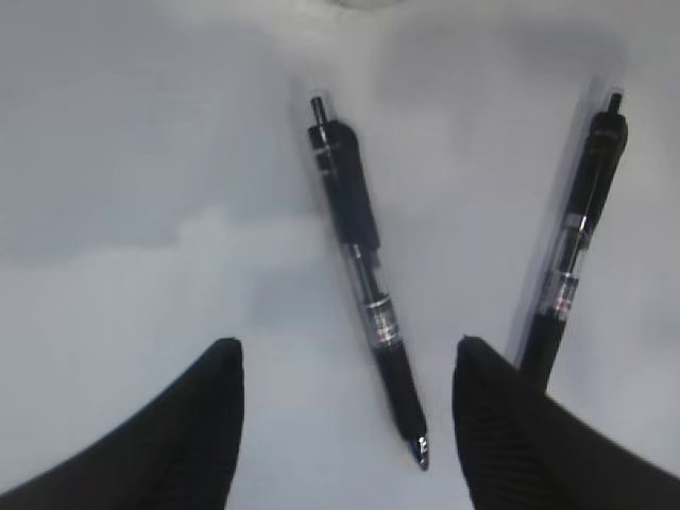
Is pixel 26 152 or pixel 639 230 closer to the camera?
pixel 26 152

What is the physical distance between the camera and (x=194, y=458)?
8.5 cm

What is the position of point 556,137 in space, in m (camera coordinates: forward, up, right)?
(0.212, 0.040, 0.087)

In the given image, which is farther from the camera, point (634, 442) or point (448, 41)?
point (634, 442)

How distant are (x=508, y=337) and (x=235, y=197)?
0.12 m

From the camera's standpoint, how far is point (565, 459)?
0.237ft

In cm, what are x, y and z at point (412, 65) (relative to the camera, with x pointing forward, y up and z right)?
(19.1, 6.3, 2.6)

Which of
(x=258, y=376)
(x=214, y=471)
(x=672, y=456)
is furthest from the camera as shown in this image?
(x=672, y=456)

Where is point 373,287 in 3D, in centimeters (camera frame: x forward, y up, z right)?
(18.9, -1.8, 1.2)

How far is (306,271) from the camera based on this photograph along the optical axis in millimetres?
187

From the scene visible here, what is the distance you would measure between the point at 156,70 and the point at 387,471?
16.8 cm

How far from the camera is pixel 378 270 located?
189mm

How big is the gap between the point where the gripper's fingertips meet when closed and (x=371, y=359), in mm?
80

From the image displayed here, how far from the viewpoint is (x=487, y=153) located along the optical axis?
20.4 centimetres

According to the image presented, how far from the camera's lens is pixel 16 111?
0.513ft

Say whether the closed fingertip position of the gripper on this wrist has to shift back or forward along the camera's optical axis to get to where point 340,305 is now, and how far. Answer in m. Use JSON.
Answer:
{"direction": "forward", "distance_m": 0.072}

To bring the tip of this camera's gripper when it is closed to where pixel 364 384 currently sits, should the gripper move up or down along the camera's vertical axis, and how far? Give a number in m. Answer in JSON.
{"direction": "down", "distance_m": 0.024}

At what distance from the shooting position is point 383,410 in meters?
0.20

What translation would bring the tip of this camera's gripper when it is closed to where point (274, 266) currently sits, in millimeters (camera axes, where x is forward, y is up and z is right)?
(63, 22, -25)

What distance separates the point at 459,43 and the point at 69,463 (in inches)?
7.09

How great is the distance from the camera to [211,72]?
6.74 inches

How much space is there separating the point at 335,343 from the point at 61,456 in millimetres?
96

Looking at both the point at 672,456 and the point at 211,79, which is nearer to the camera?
the point at 211,79

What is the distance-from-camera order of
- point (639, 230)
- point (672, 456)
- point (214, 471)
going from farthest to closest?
point (672, 456) > point (639, 230) > point (214, 471)

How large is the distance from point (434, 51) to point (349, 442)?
0.491 feet

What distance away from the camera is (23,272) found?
16.1 cm

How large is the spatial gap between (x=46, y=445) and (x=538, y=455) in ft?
0.52
